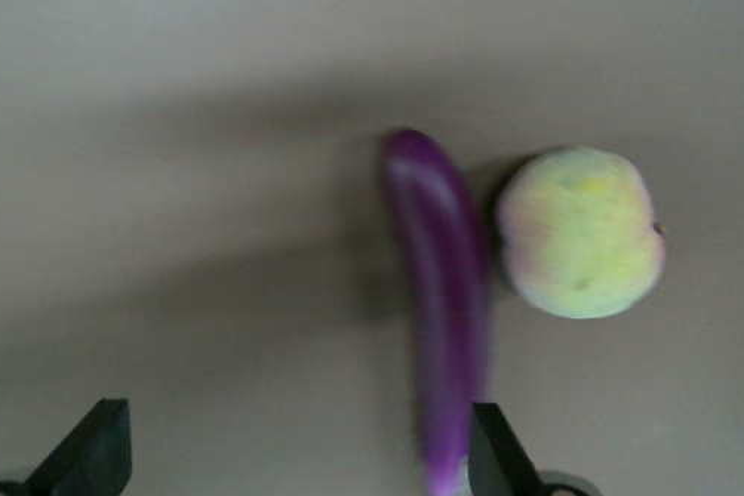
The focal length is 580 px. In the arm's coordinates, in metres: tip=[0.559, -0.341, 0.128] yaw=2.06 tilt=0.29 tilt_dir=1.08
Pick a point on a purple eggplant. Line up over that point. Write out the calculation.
Purple eggplant: pixel (437, 222)
Spot straight below the gripper: (273, 235)
Error right in the image ≈ 0.075 m
Error up in the image ≈ 0.012 m
Image right, in the arm's axes = (cos(yaw), sin(yaw)) = (cos(2.06), sin(2.06)) = (-0.470, 0.883)
Image up, in the arm's axes = (-sin(yaw), cos(yaw)) = (-0.883, -0.470)
Move = error right · image right + error up · image up = 0.075 · (-0.470, 0.883) + 0.012 · (-0.883, -0.470) = (-0.046, 0.061) m
New position = tip + move = (0.559, -0.341) + (-0.046, 0.061) = (0.513, -0.280) m
Distance to move = √((-0.046)² + 0.061²) = 0.076 m
Lined up before moving (within 0.02 m)? 0.076 ≥ 0.02, so no
